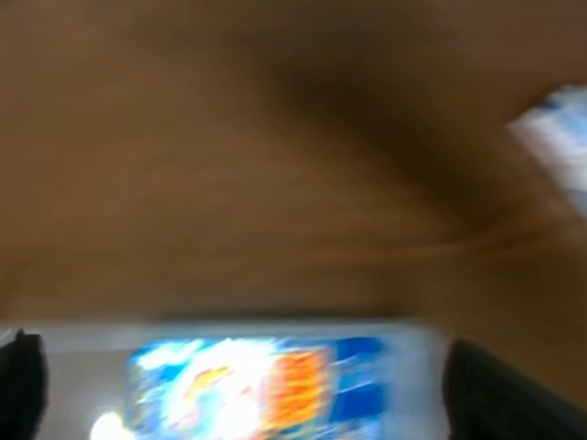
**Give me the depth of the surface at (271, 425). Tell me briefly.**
Maybe 0.319 m.

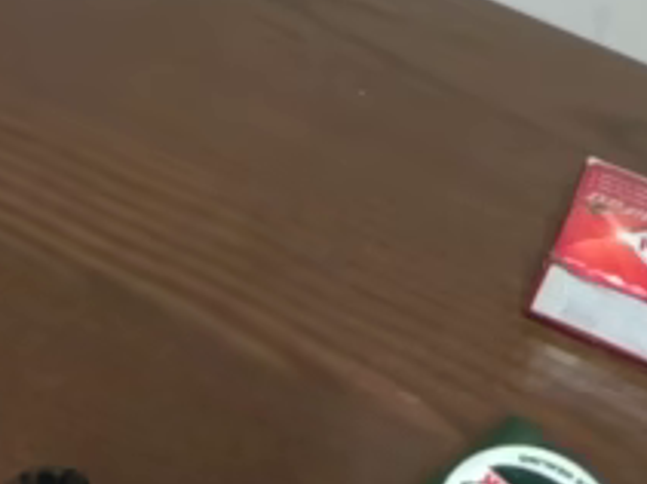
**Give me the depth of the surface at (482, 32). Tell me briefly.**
Maybe 0.565 m.

